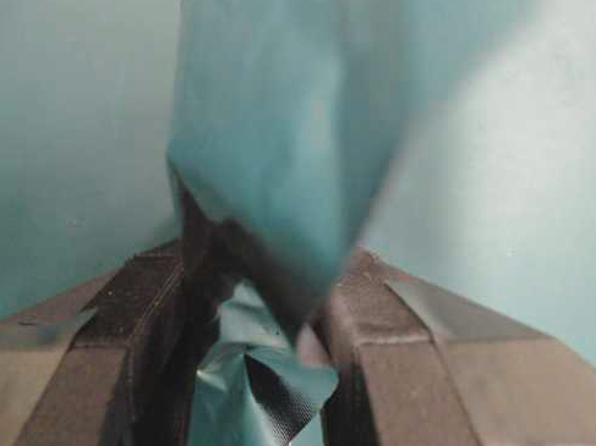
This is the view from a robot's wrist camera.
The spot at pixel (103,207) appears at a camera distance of 14.9 centimeters.
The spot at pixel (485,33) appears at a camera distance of 16.6 centimeters.
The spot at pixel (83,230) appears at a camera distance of 14.7 centimeters.
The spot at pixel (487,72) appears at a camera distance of 16.5 centimeters.
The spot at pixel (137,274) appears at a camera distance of 11.2 centimeters.
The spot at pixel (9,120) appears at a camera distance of 14.8 centimeters.
